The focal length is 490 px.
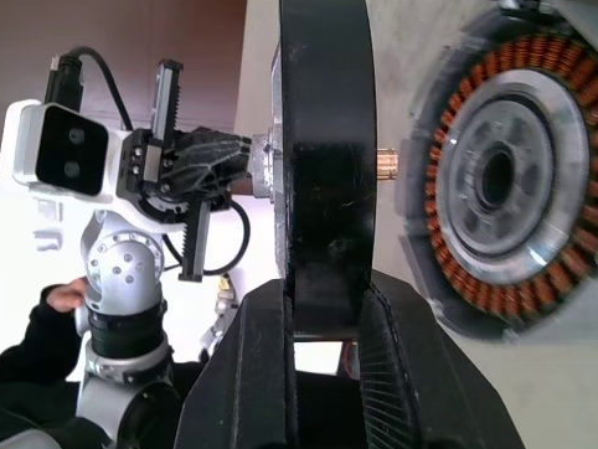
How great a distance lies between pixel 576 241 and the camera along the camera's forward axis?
149mm

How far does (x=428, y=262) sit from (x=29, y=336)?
89.9 centimetres

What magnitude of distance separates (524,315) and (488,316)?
0.019 m

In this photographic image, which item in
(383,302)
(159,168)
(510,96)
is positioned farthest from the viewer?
(159,168)

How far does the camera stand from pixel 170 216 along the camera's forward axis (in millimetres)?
302

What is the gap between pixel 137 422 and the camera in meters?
0.361

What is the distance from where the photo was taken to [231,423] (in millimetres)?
60

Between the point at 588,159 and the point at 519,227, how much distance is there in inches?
1.38

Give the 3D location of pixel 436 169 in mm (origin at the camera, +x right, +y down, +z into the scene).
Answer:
(61, -25, 226)

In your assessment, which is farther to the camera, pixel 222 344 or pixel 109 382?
pixel 109 382

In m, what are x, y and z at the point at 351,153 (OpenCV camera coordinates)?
(0.009, -0.012, 0.082)

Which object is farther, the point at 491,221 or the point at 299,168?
the point at 491,221

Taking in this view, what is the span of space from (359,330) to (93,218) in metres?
0.296

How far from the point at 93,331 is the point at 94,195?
0.137 meters

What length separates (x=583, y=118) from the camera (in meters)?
0.146

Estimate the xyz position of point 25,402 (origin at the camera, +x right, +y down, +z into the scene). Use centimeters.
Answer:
(-49.1, 32.0, 85.4)

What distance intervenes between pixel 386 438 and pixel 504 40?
160 mm

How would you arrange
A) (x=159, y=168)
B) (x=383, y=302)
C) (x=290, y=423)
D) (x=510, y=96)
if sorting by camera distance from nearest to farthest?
(x=290, y=423), (x=383, y=302), (x=510, y=96), (x=159, y=168)

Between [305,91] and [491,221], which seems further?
[491,221]

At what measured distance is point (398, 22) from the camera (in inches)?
11.48

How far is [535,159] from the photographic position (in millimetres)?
166

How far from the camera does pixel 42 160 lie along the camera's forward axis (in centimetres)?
24.7

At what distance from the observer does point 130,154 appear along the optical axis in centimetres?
28.1
